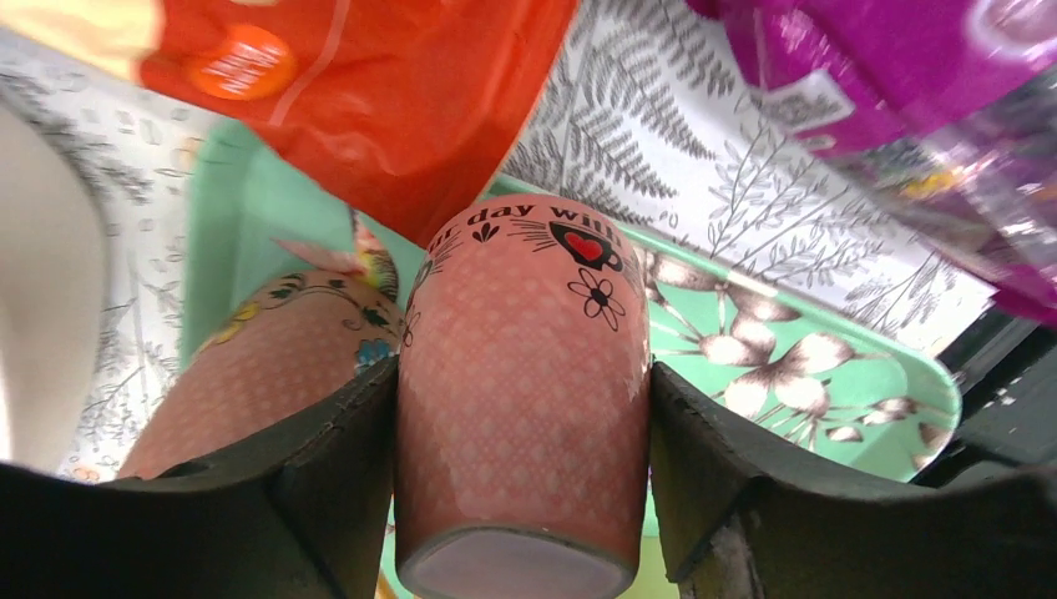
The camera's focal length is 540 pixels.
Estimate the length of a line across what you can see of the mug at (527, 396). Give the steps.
Physical size: about 5.5 cm
Edges: (399, 395), (647, 398)
Size in pixels = sqrt((647 - 399)^2 + (398 - 395)^2) = 248 px
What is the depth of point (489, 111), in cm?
15.4
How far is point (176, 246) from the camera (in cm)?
21.7
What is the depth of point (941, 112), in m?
0.106
